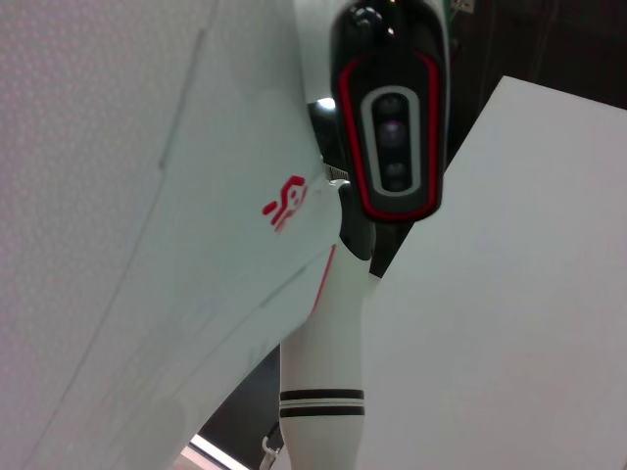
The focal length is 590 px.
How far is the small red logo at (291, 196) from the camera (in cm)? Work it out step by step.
True size ≈ 2.6 cm
Endpoints: (271, 220), (305, 181)
Size in pixels = √((305 - 271)² + (220 - 181)²) = 52 px
Depth = focal length · true size / size in pixels = 590 · 2.6 / 52 = 29.5 cm
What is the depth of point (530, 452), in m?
0.760
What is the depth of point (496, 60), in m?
3.368
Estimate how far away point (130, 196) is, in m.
0.205
